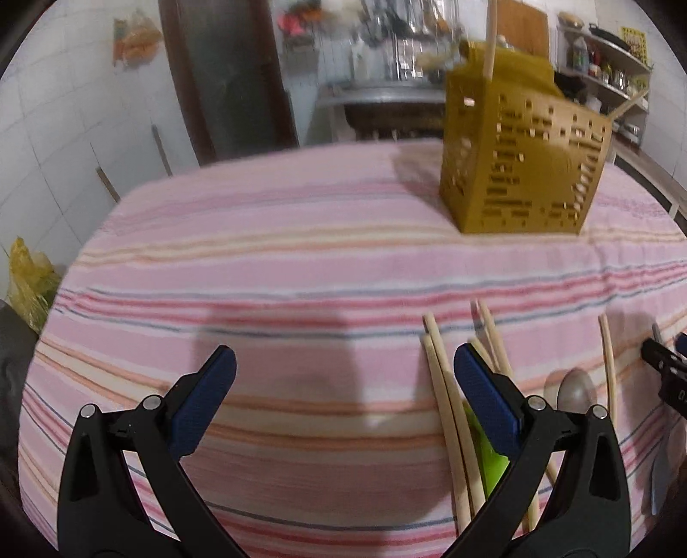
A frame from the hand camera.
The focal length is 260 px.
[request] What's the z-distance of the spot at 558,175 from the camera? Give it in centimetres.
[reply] 15.6 centimetres, roughly.
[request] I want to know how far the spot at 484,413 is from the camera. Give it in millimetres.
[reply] 74 millimetres.
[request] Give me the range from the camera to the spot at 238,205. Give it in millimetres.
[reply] Around 259 millimetres.
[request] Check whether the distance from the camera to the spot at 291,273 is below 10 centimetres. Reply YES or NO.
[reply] NO
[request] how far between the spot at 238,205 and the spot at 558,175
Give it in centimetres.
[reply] I'd say 30.9 centimetres.
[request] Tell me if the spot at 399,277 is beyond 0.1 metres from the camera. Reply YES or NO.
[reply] YES
